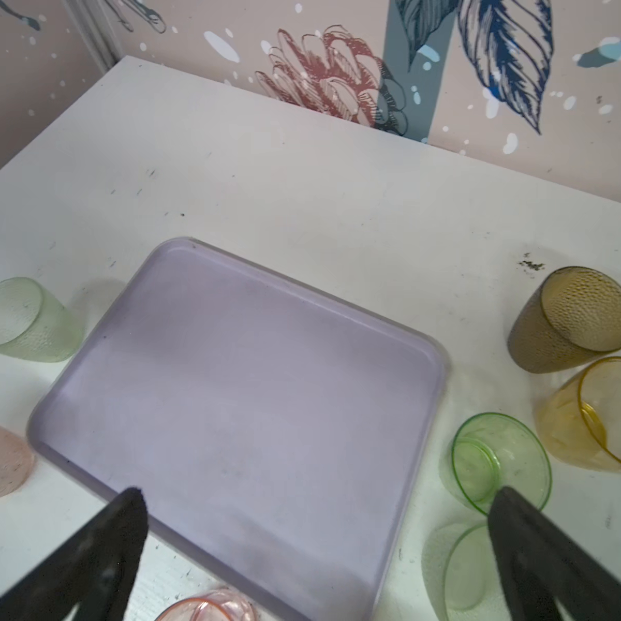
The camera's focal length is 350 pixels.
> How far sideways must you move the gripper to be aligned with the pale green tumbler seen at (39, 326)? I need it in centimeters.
It comes to 27 centimeters left.
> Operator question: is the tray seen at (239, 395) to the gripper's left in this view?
yep
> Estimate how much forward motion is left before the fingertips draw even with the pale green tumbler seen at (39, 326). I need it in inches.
It's 9 inches.
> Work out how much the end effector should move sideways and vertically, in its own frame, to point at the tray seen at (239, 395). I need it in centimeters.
The gripper should go 8 centimeters left and 16 centimeters down.
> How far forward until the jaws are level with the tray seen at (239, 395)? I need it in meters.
Roughly 0.23 meters.
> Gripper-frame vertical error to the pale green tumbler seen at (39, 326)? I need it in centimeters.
Move 9 centimeters down.
